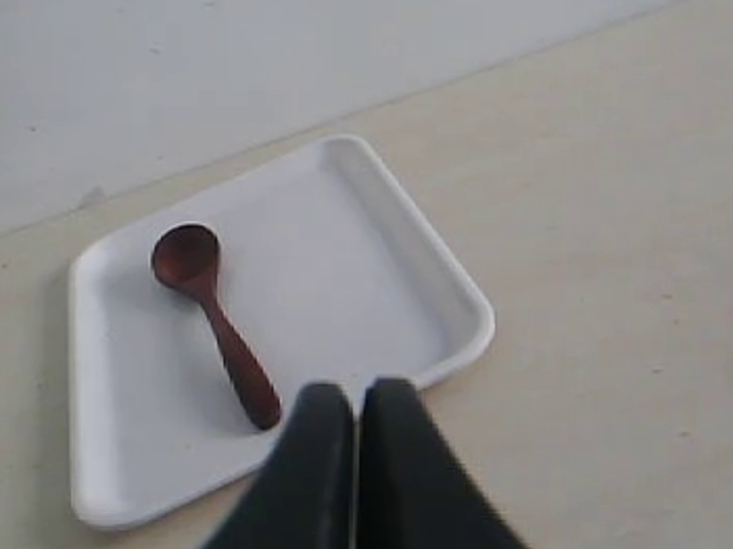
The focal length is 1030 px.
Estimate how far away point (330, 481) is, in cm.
9.1
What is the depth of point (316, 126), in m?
0.695
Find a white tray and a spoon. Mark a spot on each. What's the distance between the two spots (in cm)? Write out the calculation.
White tray: at (345, 291), depth ≈ 51.5 cm
Spoon: at (186, 255), depth ≈ 57.2 cm
Offset across the image ≈ 9.0 cm
Depth offset = 57.2 - 51.5 = 5.7 cm
Distance = √(offset across the image² + depth offset²) = √(9.0² + 5.7²) = 10.7 cm
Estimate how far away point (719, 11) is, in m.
0.644
